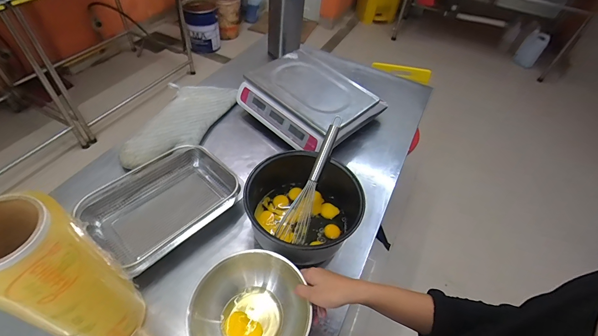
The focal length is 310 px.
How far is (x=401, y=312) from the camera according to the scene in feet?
1.480

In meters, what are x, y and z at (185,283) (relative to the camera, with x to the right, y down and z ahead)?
(-0.220, 0.225, 0.595)

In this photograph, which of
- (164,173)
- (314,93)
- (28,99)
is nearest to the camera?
(164,173)

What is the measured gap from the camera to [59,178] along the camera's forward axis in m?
1.907

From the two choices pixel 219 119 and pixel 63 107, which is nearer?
pixel 219 119

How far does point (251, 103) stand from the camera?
2.884ft

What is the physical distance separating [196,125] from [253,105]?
0.551ft

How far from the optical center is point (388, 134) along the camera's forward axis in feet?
3.021

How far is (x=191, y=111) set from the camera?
35.29 inches

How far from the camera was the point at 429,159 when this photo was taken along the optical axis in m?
1.777

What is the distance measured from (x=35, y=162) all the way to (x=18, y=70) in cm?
67.5

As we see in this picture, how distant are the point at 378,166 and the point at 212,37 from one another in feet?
7.584

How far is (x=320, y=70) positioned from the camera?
93.2 cm

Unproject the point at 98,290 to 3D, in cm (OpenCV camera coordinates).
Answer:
(-28.2, 17.2, 42.9)

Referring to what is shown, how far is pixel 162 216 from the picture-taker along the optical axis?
712mm

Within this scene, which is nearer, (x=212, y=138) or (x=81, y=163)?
(x=212, y=138)

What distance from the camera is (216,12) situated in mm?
2600

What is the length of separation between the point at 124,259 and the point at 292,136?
1.541 ft

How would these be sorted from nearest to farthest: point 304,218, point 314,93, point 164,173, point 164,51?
point 304,218 → point 164,173 → point 314,93 → point 164,51

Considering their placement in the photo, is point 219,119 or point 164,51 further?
point 164,51

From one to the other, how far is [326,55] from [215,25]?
1799 mm

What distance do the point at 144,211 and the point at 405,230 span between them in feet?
5.831

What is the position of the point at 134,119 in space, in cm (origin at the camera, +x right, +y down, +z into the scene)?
(-112.4, -32.8, 208.6)
